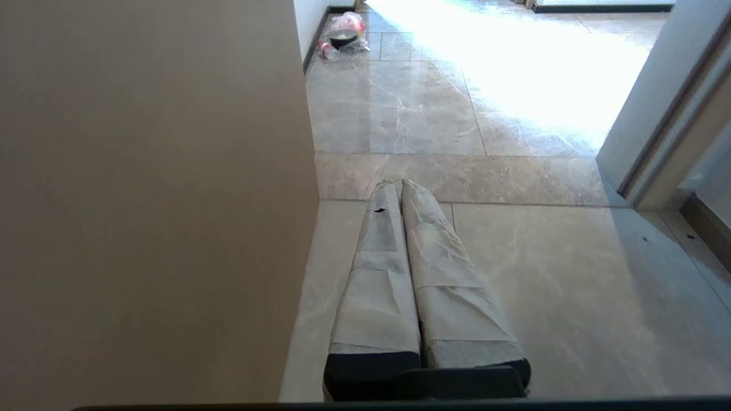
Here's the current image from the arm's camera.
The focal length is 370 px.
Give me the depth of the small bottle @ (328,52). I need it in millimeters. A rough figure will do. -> 1917
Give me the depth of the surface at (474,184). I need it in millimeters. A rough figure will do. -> 1219
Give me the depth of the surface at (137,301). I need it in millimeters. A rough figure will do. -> 310
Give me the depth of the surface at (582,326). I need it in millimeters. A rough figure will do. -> 854
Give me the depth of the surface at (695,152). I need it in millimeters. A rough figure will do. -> 970
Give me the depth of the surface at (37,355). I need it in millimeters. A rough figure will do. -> 220
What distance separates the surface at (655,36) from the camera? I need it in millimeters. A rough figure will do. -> 2119
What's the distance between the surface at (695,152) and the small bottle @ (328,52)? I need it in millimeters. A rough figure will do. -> 1573
